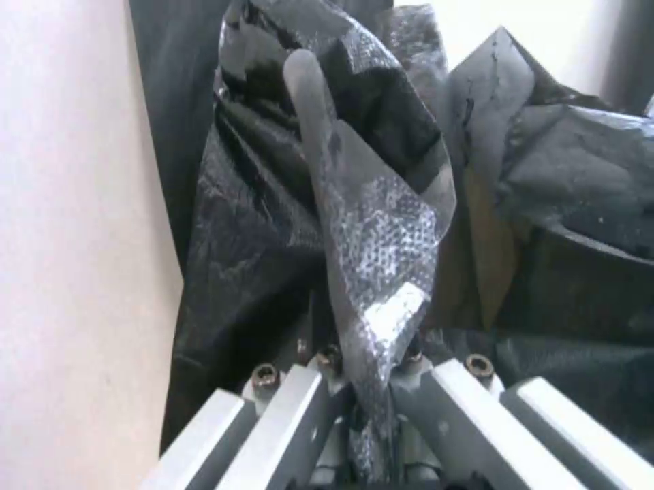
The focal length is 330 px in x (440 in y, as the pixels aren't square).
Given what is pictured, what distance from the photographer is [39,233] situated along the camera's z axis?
0.321m

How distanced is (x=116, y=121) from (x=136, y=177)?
4.6cm

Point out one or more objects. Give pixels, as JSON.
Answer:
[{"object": "film", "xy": [381, 273]}]

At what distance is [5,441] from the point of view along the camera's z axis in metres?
0.372

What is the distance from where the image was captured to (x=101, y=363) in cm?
39.6

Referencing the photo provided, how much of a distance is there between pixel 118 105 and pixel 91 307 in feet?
0.572

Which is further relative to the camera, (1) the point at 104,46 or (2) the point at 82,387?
(2) the point at 82,387

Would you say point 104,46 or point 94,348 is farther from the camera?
point 94,348

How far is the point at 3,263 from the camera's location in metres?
0.316

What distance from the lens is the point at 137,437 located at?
1.490 feet

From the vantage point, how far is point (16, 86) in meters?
0.278

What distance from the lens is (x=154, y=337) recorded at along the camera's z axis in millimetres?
419

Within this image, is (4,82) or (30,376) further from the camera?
(30,376)

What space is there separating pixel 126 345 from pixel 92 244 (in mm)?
108

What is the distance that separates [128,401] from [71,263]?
16.4 cm

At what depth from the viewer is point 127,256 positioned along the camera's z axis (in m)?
0.369

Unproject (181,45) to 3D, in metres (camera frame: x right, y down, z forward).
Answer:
(-0.127, -0.131, 0.282)

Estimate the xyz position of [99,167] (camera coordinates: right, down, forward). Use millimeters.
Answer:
(-228, -61, 326)
